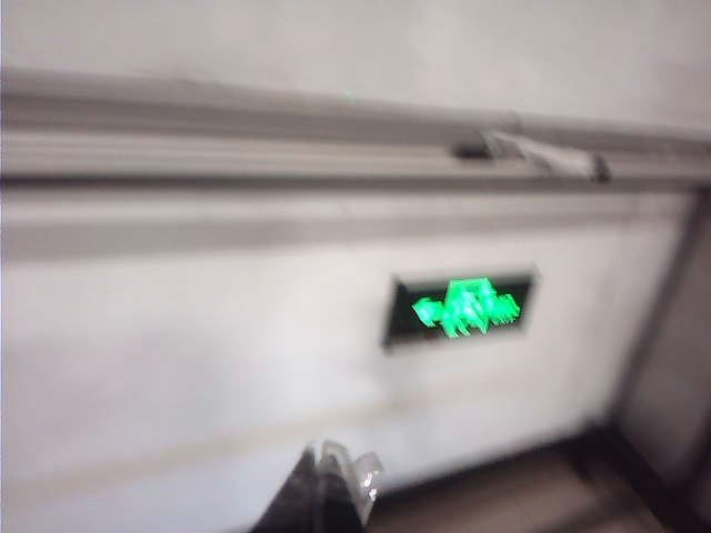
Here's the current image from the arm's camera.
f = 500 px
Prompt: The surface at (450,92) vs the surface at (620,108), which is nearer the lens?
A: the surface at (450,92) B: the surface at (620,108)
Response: A

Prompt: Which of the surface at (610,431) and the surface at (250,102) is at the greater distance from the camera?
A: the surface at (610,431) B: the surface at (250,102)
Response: A

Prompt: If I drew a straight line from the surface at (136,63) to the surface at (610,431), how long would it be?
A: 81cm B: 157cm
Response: B

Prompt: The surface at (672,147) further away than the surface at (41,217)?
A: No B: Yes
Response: B

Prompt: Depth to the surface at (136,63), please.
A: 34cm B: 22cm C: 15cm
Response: A

